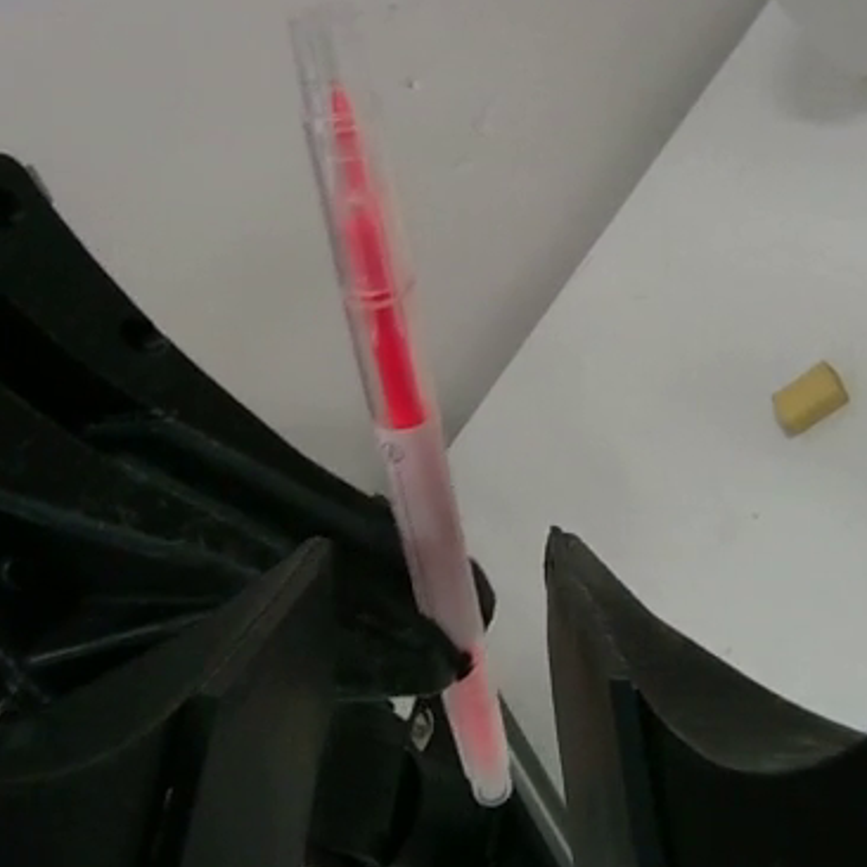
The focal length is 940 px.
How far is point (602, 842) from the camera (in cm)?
8.0
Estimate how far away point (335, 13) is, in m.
0.617
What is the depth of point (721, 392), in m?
0.522
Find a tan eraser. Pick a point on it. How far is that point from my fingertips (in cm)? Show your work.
Where the fingertips would meet: pixel (440, 556), depth: about 14.9 cm
Tan eraser: pixel (806, 396), depth: about 45.8 cm
Forward = object depth - fingertip depth = 45.8 - 14.9 = 30.9 cm
Right of the fingertips: about 16.9 cm
Down from the fingertips: about -3.8 cm
Distance = sqrt(forward^2 + right^2 + down^2) = sqrt(30.9^2 + 16.9^2 + (-3.8)^2) = 35.4 cm
